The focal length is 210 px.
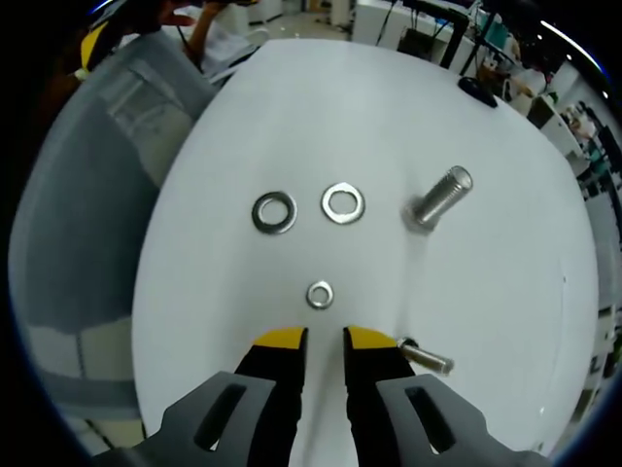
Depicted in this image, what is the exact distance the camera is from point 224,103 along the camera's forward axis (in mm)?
205

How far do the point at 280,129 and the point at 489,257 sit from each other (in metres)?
0.25

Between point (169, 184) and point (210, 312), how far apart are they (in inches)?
5.33

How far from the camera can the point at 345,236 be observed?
153 mm

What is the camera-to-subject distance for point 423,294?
0.14 m

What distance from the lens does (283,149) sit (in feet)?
0.58

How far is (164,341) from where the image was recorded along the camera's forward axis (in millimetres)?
120

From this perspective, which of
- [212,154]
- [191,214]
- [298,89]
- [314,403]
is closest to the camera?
[314,403]

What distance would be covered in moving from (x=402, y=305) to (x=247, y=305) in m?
0.11

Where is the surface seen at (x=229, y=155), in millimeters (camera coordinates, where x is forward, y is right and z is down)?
(176, -86, -80)

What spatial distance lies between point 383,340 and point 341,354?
0.174 ft

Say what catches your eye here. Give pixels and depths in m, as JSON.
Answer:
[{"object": "table", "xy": [224, 127], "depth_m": 0.189}, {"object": "small bolt", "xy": [425, 359], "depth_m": 0.087}, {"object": "large bolt", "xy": [436, 199], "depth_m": 0.121}, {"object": "small washer", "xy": [320, 295], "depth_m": 0.139}]

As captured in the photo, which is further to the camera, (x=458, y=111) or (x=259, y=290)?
(x=458, y=111)

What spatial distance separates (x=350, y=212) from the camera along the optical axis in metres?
0.16

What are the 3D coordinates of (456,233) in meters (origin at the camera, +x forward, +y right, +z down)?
(0.157, 0.126, -0.003)

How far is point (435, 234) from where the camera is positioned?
156 millimetres

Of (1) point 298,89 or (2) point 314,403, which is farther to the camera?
(1) point 298,89

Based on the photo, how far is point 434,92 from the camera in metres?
0.24
